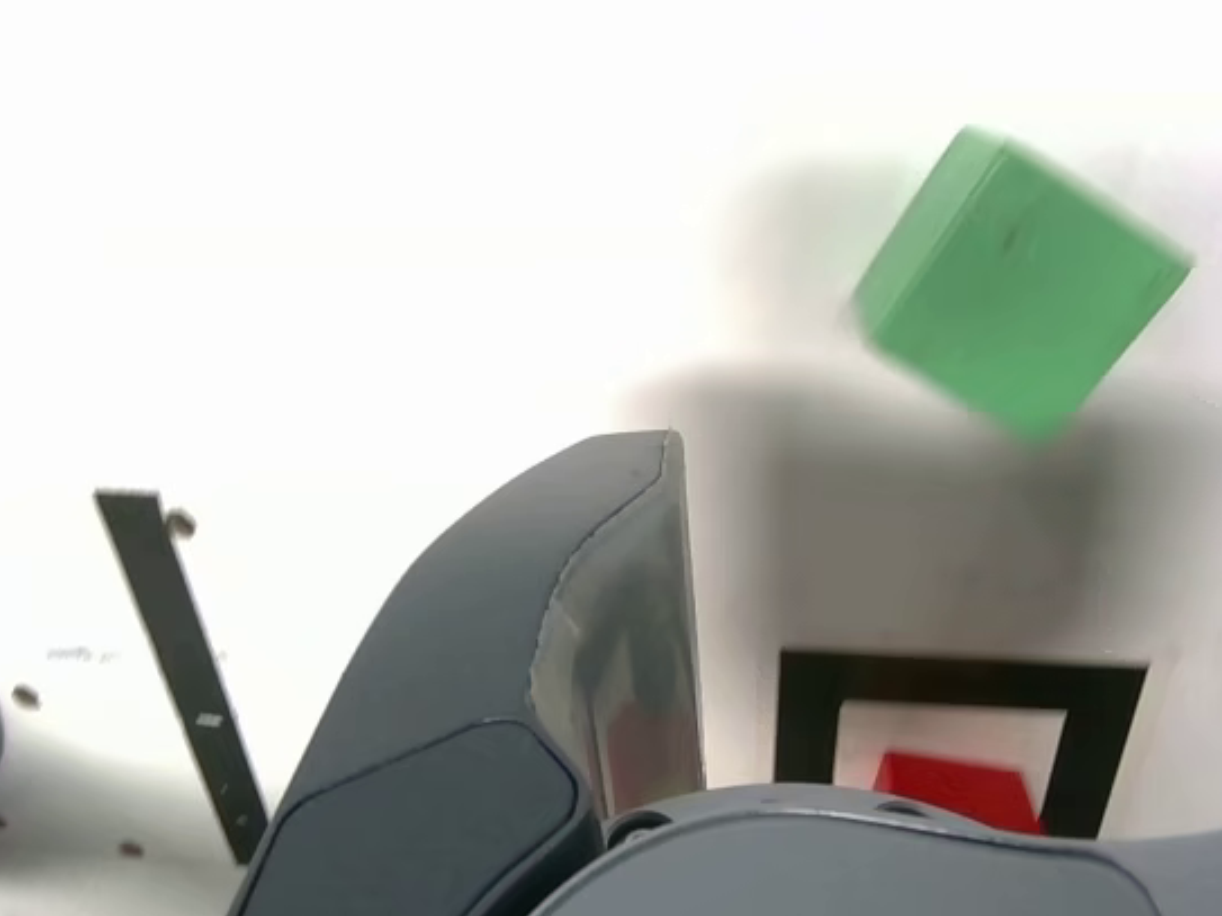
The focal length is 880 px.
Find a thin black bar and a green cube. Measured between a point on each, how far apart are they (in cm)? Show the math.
Thin black bar: at (131, 518), depth ≈ 24.5 cm
Green cube: at (1011, 282), depth ≈ 15.1 cm
Gap in the image plane ≈ 21.5 cm
Depth gap = 24.5 − 15.1 = 9.4 cm
Straight-line distance = √(gap in the image plane² + depth gap²) = √(21.5² + 9.4²) = 23.5 cm
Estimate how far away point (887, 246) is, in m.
0.184
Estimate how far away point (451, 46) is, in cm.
18.0
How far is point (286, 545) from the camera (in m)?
0.243
